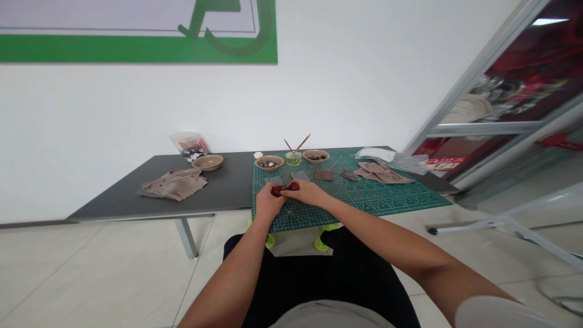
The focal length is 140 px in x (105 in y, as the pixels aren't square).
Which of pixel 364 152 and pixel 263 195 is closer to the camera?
pixel 263 195

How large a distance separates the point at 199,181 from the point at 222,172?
0.360 ft

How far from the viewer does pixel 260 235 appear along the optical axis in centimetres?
32.7

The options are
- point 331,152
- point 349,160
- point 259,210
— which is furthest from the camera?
point 331,152

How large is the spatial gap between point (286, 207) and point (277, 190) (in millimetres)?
73

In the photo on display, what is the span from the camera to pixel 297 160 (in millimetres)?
590

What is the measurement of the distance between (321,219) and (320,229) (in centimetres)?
76.1

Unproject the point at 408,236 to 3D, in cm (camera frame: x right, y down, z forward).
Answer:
(22.0, 17.5, 26.1)

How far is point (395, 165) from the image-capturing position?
0.54 meters

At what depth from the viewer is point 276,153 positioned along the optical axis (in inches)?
27.76

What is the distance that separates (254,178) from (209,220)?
956 mm

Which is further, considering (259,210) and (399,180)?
(399,180)

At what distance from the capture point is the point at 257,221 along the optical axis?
1.119 feet

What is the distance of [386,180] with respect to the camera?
50.8 centimetres

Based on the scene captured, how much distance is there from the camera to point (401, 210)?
414mm

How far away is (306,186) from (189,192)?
384 millimetres

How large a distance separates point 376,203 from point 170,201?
2.237ft

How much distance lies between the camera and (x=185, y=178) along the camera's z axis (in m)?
0.50

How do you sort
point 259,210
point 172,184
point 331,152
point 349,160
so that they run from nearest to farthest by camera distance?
point 259,210, point 172,184, point 349,160, point 331,152

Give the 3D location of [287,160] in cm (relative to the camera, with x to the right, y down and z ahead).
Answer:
(-0.8, -2.1, 61.1)

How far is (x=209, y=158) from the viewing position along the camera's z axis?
581 millimetres

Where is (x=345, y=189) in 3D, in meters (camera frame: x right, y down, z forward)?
(0.189, 0.113, 0.477)
